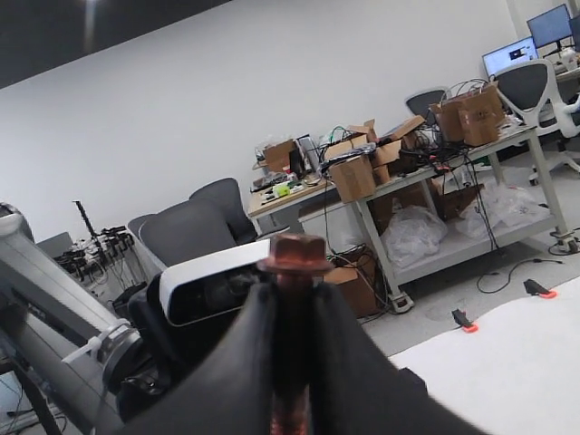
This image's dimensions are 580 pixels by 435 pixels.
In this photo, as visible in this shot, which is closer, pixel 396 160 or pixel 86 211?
pixel 396 160

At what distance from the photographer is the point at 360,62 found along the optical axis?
3.644 m

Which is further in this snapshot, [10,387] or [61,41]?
[61,41]

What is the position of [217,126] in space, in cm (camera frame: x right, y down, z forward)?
(-63.1, -58.3, 362.7)

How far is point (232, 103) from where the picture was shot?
3612 millimetres

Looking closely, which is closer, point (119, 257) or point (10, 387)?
point (10, 387)

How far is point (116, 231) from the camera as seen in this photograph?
11.866 ft

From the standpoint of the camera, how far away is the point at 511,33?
3733 millimetres

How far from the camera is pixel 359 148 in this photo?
7.683 feet

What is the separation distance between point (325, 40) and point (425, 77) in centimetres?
88.5

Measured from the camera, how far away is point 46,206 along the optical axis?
3610mm

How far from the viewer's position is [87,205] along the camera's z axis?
11.912 ft

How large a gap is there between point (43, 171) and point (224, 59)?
5.584 ft

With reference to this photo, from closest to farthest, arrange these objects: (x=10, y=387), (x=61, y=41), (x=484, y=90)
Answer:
(x=484, y=90)
(x=10, y=387)
(x=61, y=41)

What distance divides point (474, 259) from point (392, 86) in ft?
5.578

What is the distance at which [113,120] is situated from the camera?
3569 mm

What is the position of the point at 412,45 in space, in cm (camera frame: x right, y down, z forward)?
(97.0, -125.0, 366.6)

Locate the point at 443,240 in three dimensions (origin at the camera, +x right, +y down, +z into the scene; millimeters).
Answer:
(853, 247, 2549)

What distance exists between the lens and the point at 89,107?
3547 millimetres

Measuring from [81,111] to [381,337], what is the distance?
2880 mm

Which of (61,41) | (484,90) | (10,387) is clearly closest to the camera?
(484,90)

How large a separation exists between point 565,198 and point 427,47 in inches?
62.62

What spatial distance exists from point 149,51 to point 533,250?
305.3 centimetres
